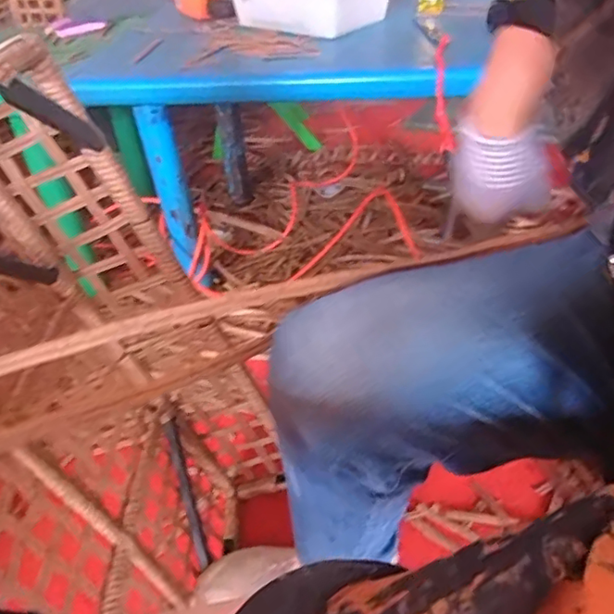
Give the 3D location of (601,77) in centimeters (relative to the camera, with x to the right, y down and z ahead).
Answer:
(13.1, -10.2, 25.7)

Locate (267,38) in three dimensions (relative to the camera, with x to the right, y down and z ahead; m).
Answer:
(-0.071, -0.476, 1.006)

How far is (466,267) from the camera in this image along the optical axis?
410 mm

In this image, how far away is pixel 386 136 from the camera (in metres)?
2.124

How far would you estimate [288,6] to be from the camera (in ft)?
3.387

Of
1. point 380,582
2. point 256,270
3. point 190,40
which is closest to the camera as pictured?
point 380,582

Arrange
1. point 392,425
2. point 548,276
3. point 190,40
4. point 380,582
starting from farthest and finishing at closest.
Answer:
point 190,40, point 548,276, point 392,425, point 380,582

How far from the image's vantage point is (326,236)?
1435 millimetres

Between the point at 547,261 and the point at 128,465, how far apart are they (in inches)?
19.12

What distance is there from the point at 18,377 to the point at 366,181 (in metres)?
1.353

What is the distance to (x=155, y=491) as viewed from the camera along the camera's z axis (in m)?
0.682

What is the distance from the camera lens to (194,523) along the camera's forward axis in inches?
28.66

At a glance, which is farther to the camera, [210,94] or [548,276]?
[210,94]

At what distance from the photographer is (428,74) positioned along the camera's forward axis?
82.0cm

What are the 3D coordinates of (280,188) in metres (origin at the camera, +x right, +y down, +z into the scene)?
(-0.081, -0.354, 1.693)

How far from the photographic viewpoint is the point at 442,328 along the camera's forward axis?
1.151 ft

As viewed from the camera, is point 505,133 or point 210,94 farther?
point 210,94

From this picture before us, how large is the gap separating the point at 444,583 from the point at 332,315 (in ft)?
0.746

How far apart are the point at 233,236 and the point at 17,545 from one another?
111.2 cm

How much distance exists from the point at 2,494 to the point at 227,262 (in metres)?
0.973

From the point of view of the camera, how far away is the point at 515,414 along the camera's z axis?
1.230 feet

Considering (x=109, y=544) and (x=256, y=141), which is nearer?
(x=109, y=544)

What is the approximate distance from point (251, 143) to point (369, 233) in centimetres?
82.0
